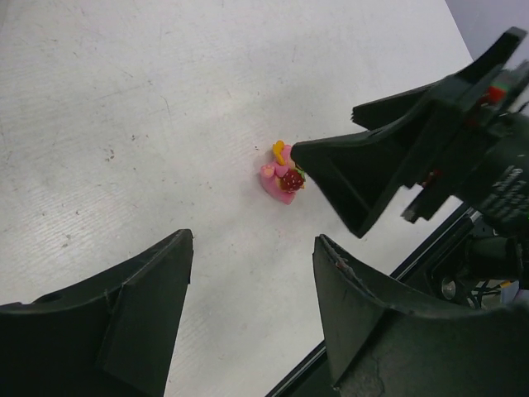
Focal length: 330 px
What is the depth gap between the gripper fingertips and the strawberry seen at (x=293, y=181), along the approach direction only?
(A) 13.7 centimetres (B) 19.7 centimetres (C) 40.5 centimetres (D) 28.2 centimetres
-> (A)
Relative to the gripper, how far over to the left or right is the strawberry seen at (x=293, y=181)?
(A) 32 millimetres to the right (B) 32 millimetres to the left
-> (A)
